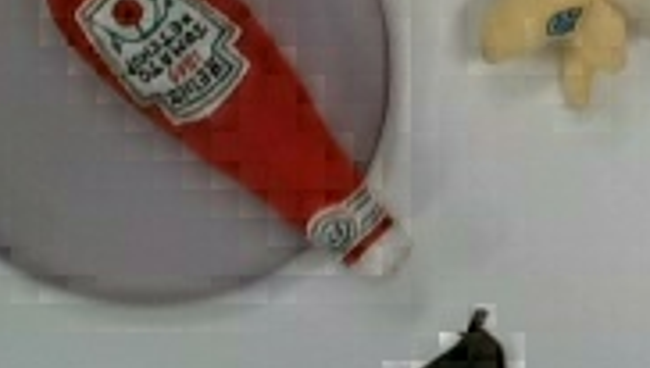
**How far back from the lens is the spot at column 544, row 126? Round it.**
55 cm.

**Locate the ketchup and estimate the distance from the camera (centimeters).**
column 212, row 83, 50 cm

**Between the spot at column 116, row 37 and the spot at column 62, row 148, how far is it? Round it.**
9 cm.

